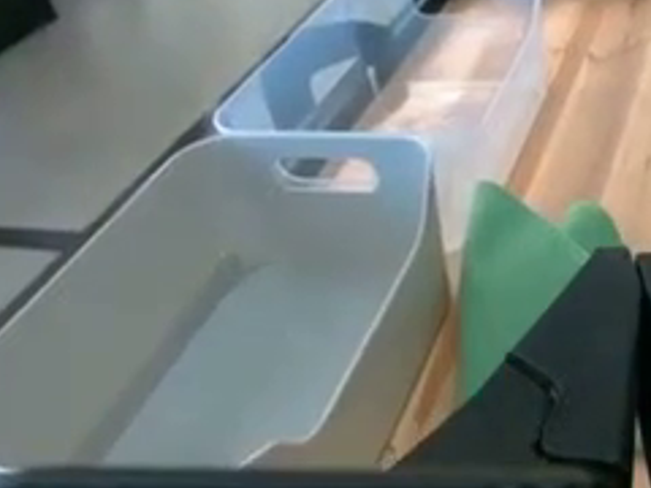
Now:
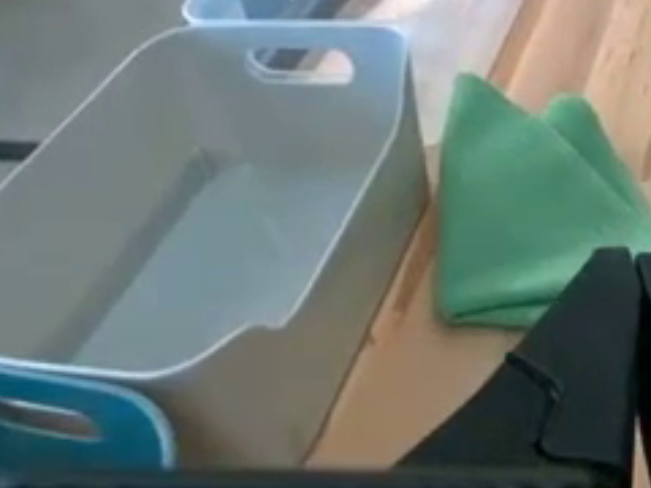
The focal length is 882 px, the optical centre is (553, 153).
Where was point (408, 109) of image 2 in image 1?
[431, 218]
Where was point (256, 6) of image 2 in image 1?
[283, 114]
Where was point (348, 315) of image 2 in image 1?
[371, 427]
